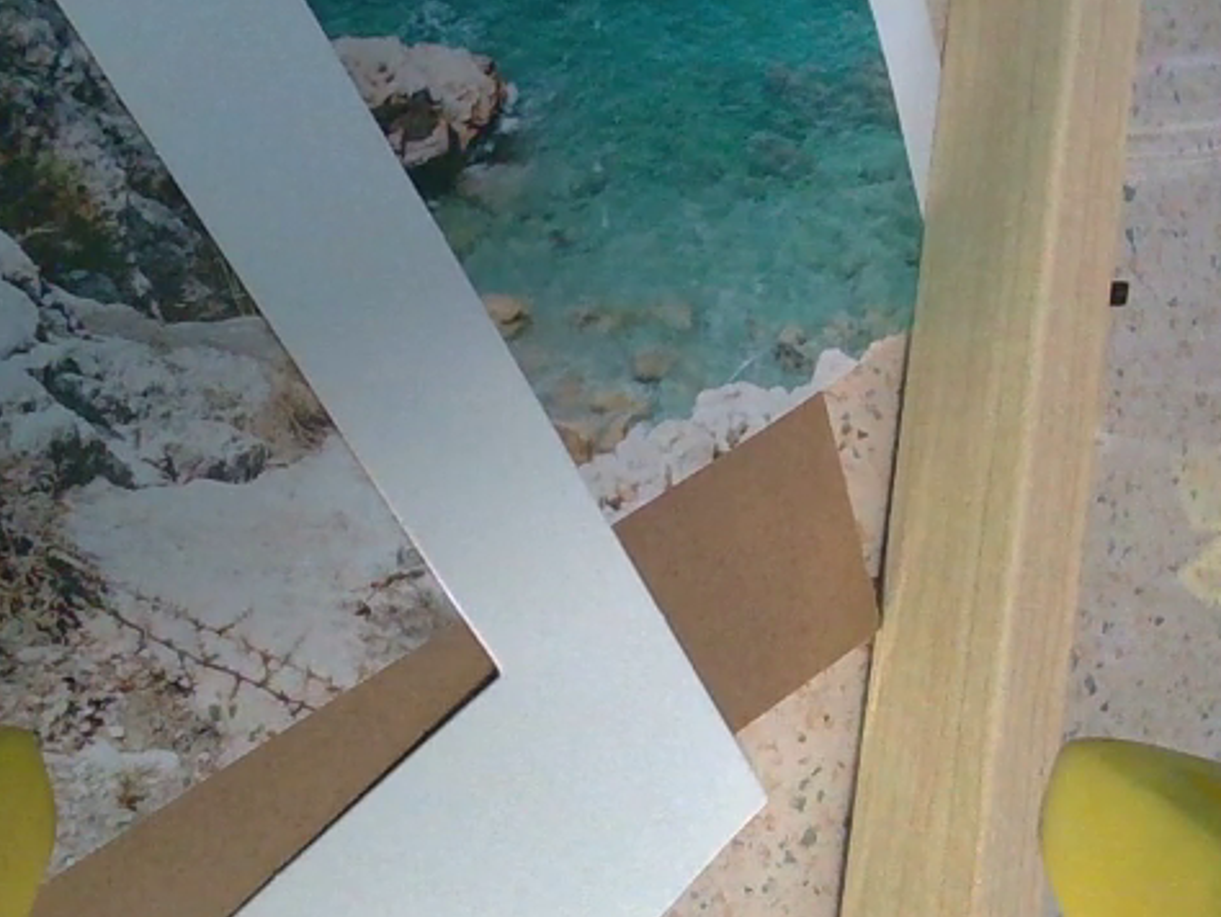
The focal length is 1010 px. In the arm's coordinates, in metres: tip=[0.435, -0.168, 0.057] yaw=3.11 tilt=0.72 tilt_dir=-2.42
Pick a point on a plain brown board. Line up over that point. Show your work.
Plain brown board: at (743, 552)
Spot straight below the gripper: (369, 686)
Error right in the image ≈ 0.064 m
Error up in the image ≈ 0.012 m
Image right, in the arm's axes = (cos(yaw), sin(yaw)) = (cos(3.11), sin(3.11)) = (-1.000, 0.032)
Image up, in the arm's axes = (-sin(yaw), cos(yaw)) = (-0.032, -1.000)
Move = error right · image right + error up · image up = 0.064 · (-1.000, 0.032) + 0.012 · (-0.032, -1.000) = (-0.064, -0.010) m
Goal = tip + move = (0.435, -0.168) + (-0.064, -0.010) = (0.371, -0.178) m
Length of the move = √((-0.064)² + (-0.010)²) = 0.065 m
Lined up before moving (within 0.02 m)? 0.065 ≥ 0.02, so no
